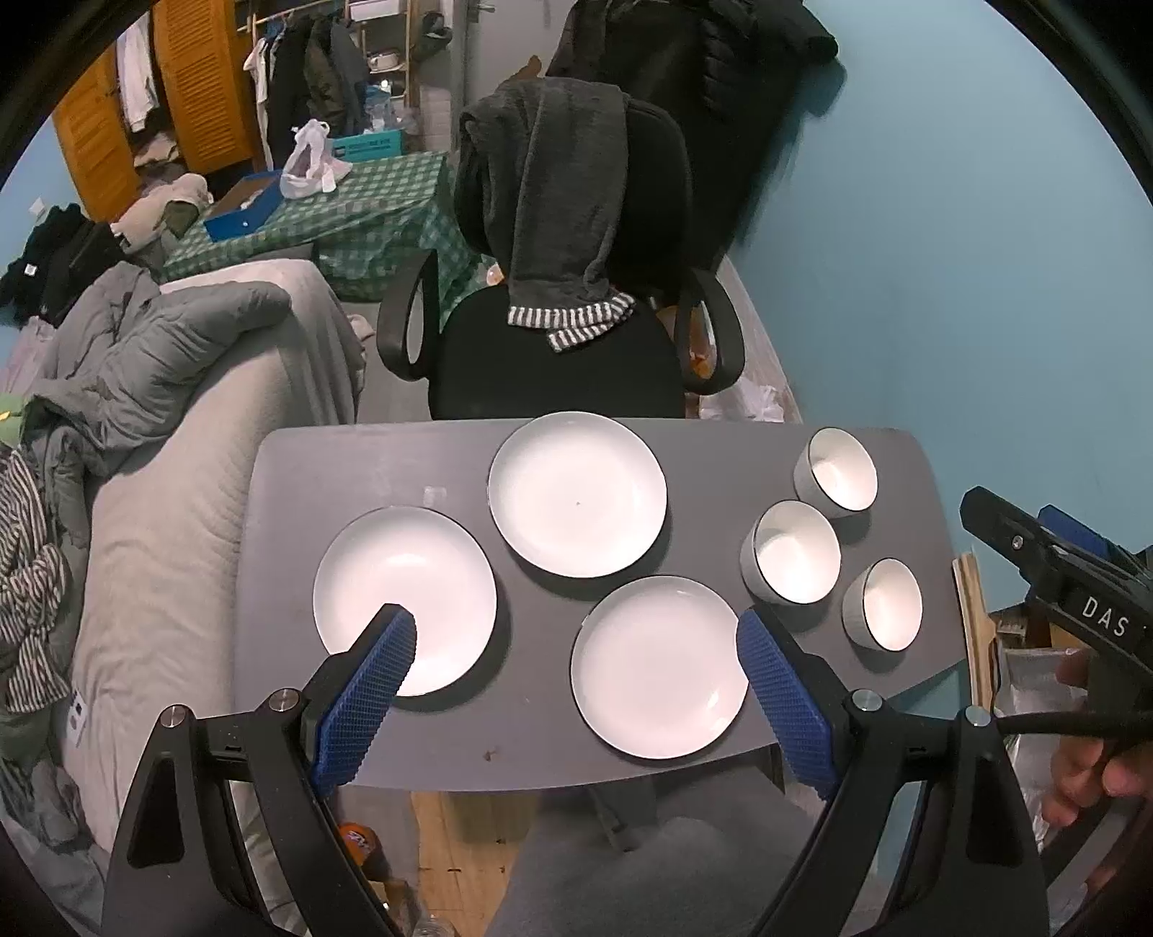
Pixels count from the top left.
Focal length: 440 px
<question>I'm about to grab the large white plate @ column 578, row 496. How wide is it? No need to be exact.</question>
<answer>approximately 164 millimeters</answer>
<question>Measure the striped cloth @ column 570, row 326 to the large white plate @ column 578, row 496, straight line. No need to be exact.</question>
<answer>approximately 472 millimeters</answer>
<question>What distance separates the tied white bag from the camera? No need to be exact.</question>
<answer>approximately 1030 millimeters</answer>
